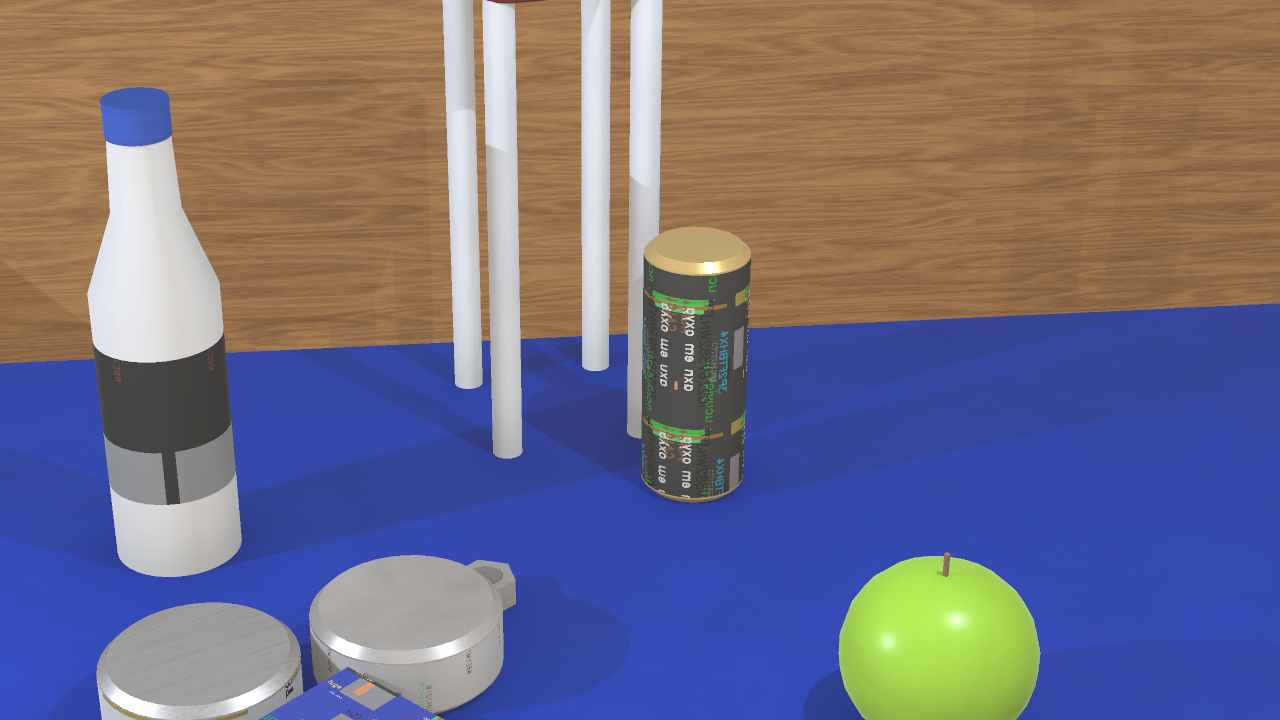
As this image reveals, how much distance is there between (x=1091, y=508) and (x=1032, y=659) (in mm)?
224

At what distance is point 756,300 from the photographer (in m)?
1.444

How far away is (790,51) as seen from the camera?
1.366m

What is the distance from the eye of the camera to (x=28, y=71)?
130.8 cm

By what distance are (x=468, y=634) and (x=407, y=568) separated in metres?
0.061

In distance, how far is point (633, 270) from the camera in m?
1.095

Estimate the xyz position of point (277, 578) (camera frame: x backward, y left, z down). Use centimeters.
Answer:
(-100.8, 17.4, 10.5)

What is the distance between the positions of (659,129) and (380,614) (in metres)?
0.297

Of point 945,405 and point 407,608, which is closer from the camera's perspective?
point 407,608

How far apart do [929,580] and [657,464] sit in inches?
9.17

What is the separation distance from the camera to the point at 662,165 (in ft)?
4.561

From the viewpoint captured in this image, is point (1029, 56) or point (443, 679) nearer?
point (443, 679)

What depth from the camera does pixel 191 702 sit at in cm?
85.9

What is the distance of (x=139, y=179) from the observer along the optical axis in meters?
0.933

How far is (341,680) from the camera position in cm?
88.3

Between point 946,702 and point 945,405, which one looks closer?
point 946,702

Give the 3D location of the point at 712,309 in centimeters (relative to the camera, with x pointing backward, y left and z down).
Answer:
(-102.4, -3.5, -2.5)

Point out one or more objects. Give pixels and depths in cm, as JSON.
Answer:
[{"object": "can", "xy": [411, 629], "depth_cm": 90.8}]
